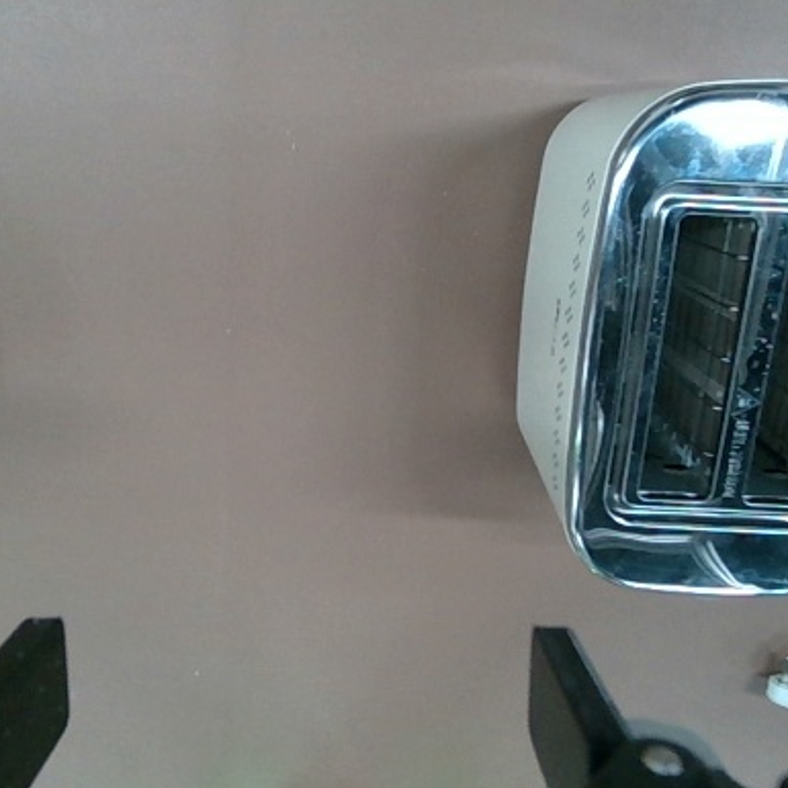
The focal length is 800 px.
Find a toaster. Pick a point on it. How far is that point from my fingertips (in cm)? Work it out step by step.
Where the fingertips would meet: at (305, 642), depth ≈ 16.4 cm
Toaster: at (735, 232), depth ≈ 36.1 cm
Forward = object depth - fingertip depth = 36.1 - 16.4 = 19.7 cm
Right of the fingertips ≈ 18.4 cm
Down from the fingertips ≈ -11.6 cm
Total distance = sqrt(forward^2 + right^2 + down^2) = sqrt(19.7^2 + 18.4^2 + (-11.6)^2) = 29.3 cm
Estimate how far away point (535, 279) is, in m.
0.496
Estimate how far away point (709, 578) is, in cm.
39.6
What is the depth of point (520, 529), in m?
0.592
